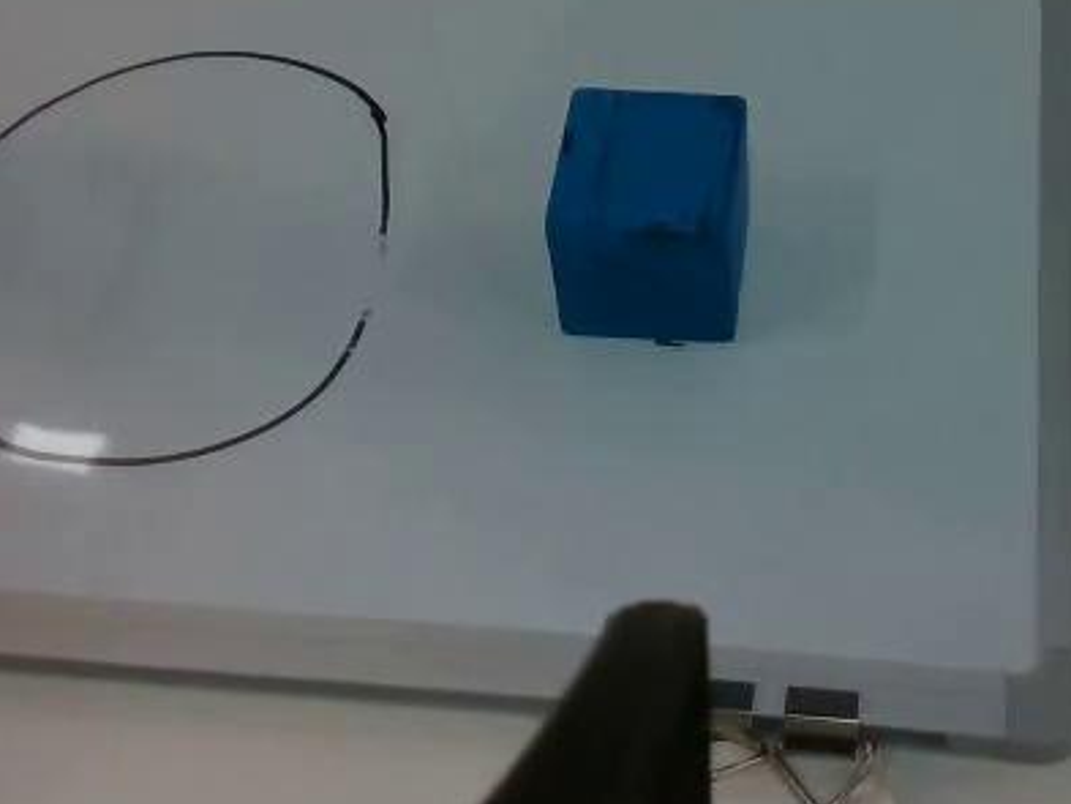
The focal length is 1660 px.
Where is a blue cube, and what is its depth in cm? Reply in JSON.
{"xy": [649, 213], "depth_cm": 42.3}
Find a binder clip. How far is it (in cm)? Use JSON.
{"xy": [827, 772], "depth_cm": 38.7}
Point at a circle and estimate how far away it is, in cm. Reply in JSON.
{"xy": [186, 61], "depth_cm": 53.9}
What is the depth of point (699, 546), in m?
0.419
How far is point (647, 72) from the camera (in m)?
0.530
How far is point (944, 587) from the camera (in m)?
0.410
